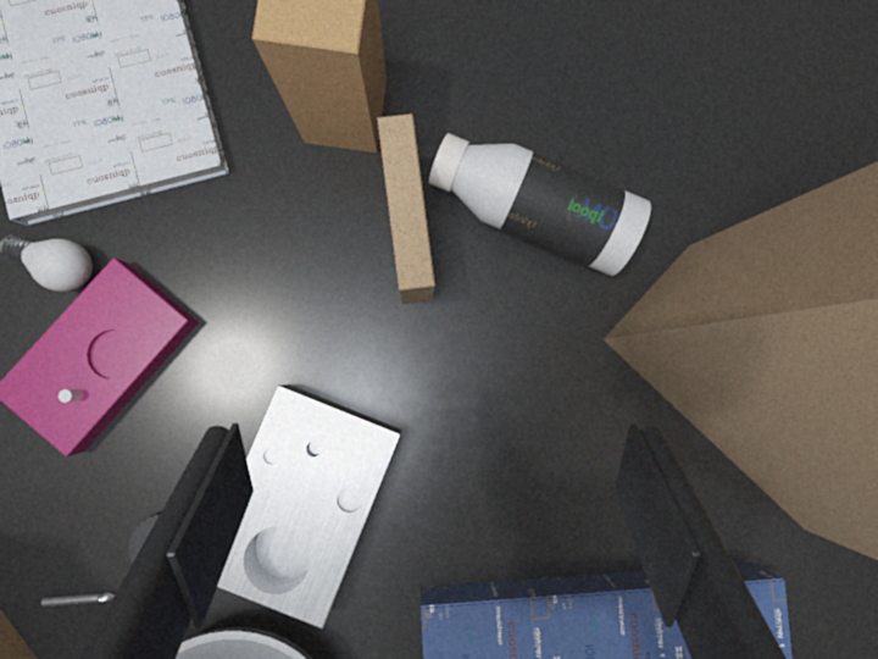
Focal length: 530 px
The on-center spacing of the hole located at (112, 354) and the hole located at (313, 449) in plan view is 12.7 centimetres.
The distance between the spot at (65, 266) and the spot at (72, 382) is 6.5 centimetres.
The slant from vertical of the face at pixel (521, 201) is 59°.
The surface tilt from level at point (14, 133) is 0°.
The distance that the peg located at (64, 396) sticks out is 1.0 centimetres.
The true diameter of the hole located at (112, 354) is 2.8 centimetres.
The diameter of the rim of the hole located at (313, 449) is 0.9 centimetres.
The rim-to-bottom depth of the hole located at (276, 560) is 2.2 centimetres.
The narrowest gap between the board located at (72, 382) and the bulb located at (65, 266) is 0.5 centimetres.
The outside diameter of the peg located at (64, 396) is 0.7 centimetres.
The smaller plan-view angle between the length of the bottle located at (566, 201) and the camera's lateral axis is 23°.
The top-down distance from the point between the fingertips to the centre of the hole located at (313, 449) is 6.6 centimetres.
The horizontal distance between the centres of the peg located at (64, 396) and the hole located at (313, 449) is 13.8 centimetres.
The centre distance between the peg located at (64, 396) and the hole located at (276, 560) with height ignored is 14.6 centimetres.
